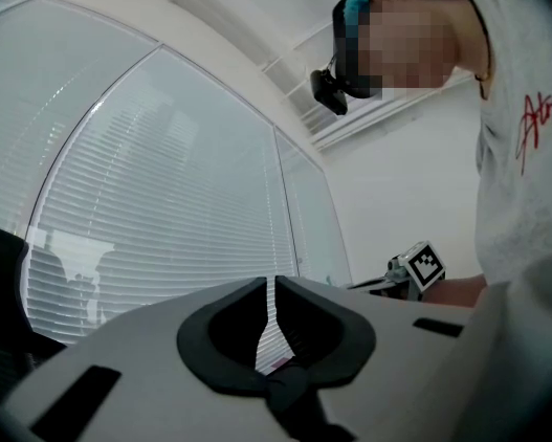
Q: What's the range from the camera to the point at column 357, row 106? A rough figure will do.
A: 160 centimeters
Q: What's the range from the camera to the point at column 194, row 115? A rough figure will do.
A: 63 centimeters
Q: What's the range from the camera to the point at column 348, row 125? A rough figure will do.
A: 182 centimeters
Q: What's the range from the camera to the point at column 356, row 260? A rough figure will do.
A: 177 centimeters
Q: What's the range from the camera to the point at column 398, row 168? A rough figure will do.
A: 167 centimeters
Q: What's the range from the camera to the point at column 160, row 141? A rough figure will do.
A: 47 centimeters
